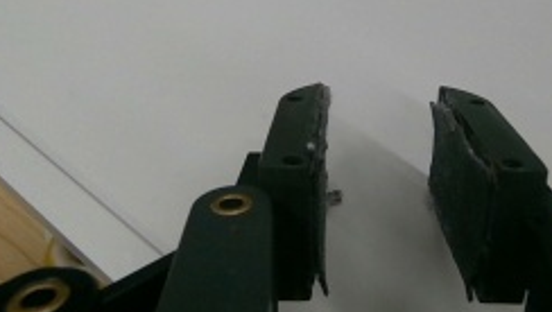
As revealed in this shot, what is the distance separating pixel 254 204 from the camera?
2.92 inches

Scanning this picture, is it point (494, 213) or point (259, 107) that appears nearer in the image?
point (494, 213)

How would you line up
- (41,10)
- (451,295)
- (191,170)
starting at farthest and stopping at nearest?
(41,10) > (191,170) > (451,295)

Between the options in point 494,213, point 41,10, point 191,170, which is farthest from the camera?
point 41,10

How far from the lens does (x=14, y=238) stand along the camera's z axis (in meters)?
0.304

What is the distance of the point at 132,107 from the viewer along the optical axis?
0.156 meters

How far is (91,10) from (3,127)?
0.057 metres

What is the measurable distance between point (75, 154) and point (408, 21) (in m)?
0.118

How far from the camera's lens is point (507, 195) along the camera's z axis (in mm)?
68

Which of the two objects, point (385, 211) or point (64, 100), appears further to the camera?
point (64, 100)

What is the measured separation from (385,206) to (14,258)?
0.811ft

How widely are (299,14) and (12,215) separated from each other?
0.741ft

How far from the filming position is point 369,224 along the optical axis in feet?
0.394

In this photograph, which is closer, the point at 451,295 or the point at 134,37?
the point at 451,295

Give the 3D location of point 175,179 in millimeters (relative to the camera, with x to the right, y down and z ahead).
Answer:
(-27, 6, 139)

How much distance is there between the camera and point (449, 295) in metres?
0.105

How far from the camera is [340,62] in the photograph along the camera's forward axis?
0.544ft

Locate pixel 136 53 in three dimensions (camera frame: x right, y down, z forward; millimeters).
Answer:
(-46, -35, 170)

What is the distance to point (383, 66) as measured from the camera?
6.41 inches

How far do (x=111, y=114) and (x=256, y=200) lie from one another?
9.4 centimetres

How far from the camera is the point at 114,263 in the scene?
12.2 cm

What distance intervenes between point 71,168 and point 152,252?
0.037 metres

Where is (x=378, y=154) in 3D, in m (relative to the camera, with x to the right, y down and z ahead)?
(0.029, 0.000, 0.136)
